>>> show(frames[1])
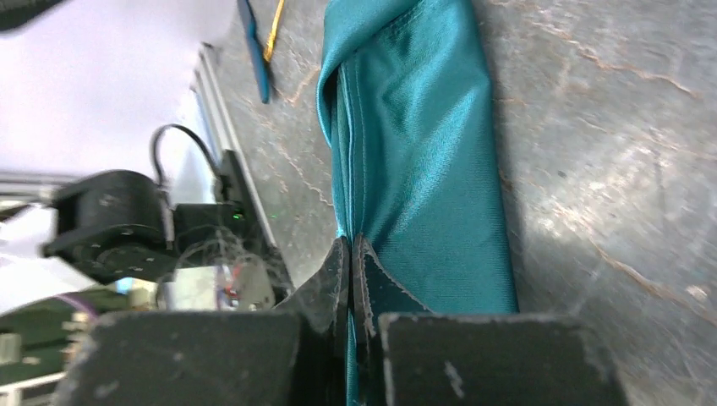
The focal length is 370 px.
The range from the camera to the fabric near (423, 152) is 0.17 meters.
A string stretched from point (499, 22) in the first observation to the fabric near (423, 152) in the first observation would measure 0.07 meters.
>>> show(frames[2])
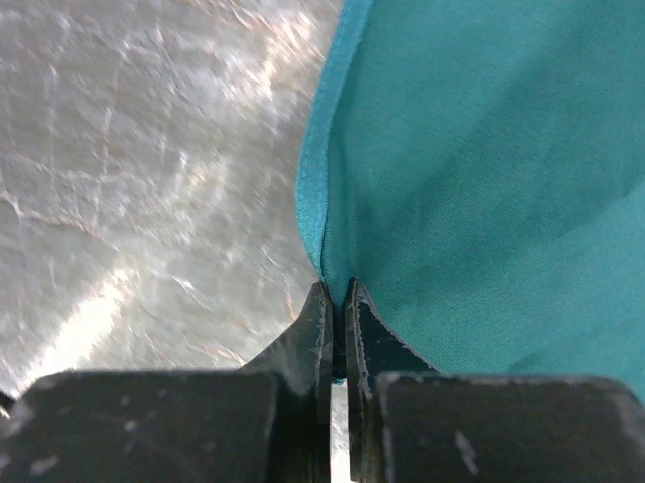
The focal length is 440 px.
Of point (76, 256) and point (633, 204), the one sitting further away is point (76, 256).
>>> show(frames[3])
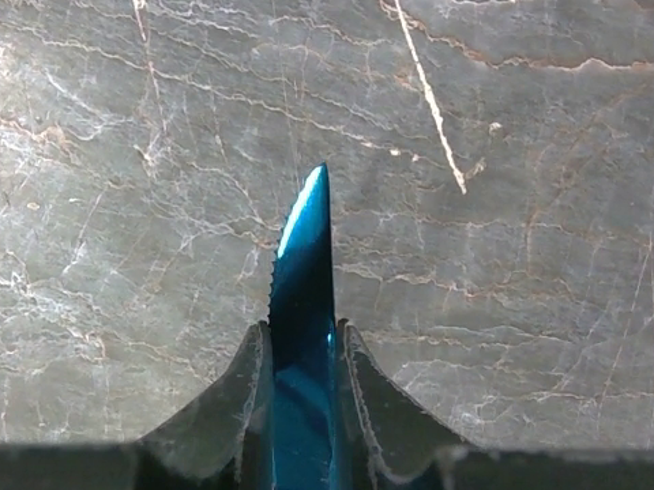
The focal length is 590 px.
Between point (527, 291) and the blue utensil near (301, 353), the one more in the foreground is the blue utensil near (301, 353).
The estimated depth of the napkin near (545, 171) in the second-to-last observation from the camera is 0.13 meters.
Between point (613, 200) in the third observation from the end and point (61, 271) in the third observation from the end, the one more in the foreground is point (613, 200) in the third observation from the end.
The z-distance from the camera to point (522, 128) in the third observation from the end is 0.15 meters.
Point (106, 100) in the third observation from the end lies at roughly 0.52 meters from the camera.
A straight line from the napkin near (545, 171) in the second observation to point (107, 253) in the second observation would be 0.15 meters long.
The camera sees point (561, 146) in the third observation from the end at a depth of 0.14 meters.
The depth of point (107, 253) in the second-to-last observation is 0.16 meters.
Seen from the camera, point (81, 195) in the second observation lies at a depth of 0.15 meters.
